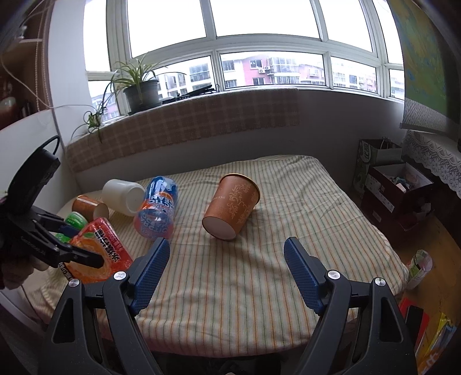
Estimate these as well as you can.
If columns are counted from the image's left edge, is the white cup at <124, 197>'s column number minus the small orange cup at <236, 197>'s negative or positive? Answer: negative
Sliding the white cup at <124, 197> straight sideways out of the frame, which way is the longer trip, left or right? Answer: right
